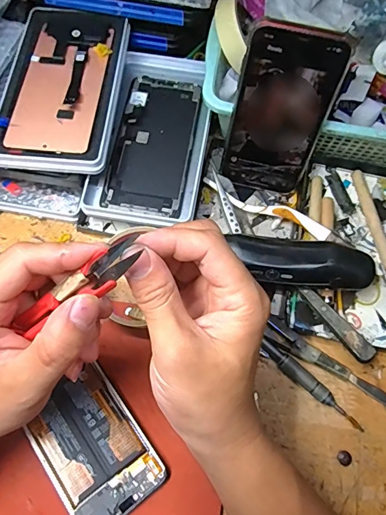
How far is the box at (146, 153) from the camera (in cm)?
39.8
